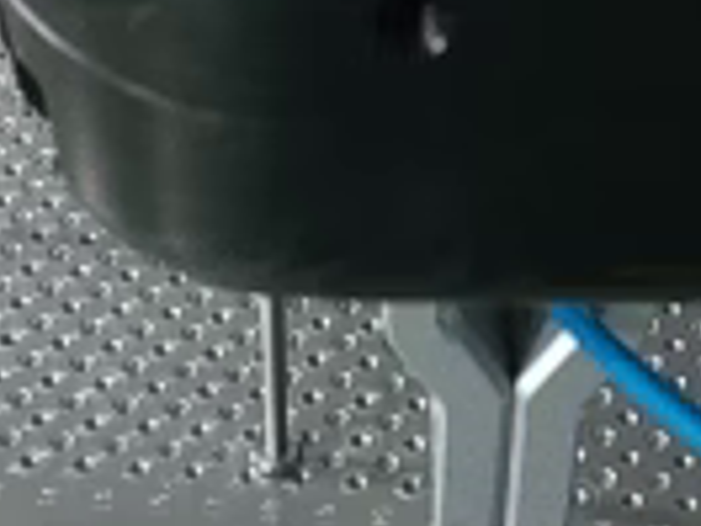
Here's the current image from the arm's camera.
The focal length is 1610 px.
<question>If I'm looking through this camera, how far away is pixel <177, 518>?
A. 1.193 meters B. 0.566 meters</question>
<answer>B</answer>
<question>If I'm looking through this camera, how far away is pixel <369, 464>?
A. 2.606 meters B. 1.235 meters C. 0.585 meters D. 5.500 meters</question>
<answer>C</answer>
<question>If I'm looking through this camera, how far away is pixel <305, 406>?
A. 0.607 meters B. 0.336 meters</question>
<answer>A</answer>
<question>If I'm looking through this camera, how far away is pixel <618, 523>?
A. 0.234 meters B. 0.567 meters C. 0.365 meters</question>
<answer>B</answer>
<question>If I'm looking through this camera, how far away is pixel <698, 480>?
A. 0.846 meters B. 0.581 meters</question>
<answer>B</answer>
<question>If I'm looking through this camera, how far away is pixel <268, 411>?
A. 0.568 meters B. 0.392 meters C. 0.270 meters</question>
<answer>A</answer>
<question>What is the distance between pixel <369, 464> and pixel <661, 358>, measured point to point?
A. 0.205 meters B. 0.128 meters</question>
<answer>B</answer>
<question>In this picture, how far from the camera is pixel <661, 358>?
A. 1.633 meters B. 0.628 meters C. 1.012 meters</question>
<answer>B</answer>
